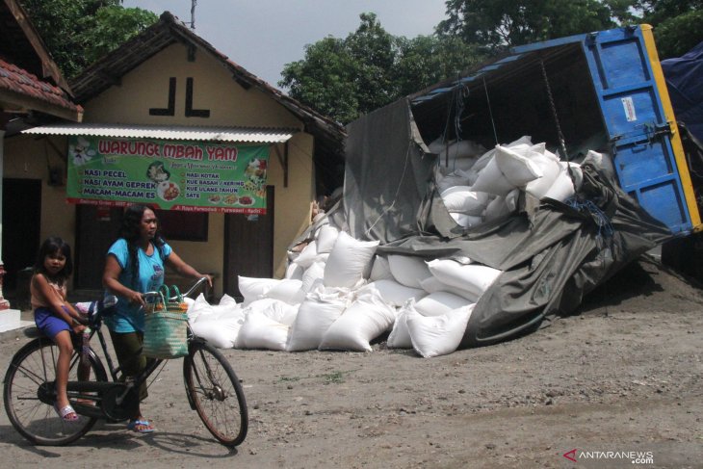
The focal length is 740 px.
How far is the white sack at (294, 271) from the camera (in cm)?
920.7
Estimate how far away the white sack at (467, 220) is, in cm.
782.0
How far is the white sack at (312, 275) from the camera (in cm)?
839.8
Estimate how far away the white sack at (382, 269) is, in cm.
774.6
